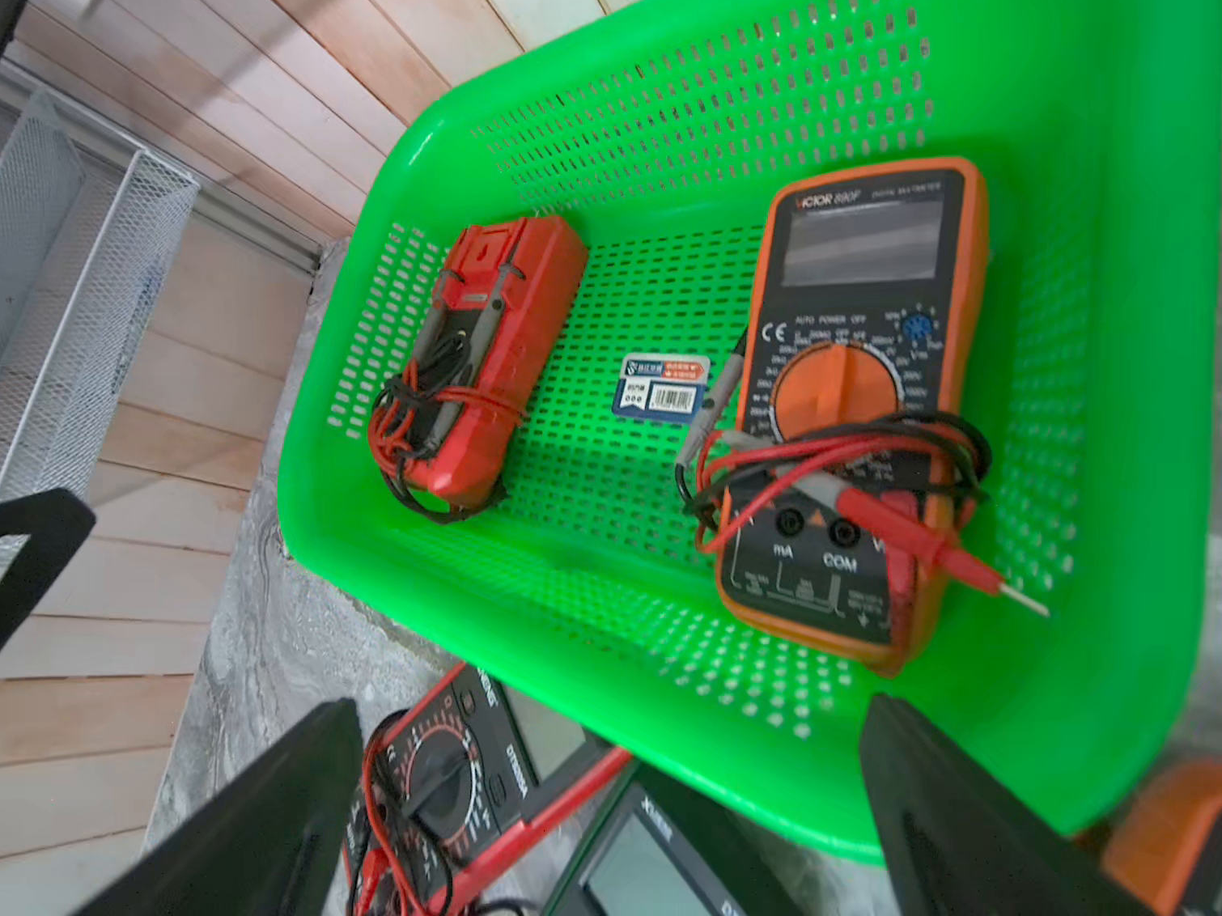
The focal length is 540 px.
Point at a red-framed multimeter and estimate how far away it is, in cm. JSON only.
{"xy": [481, 769], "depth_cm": 26.0}
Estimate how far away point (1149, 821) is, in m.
0.14
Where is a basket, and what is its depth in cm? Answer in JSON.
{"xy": [1037, 61], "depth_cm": 17.6}
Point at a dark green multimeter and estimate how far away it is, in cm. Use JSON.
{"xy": [665, 853], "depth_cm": 20.9}
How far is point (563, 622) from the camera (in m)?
0.20
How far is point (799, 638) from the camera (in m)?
0.19
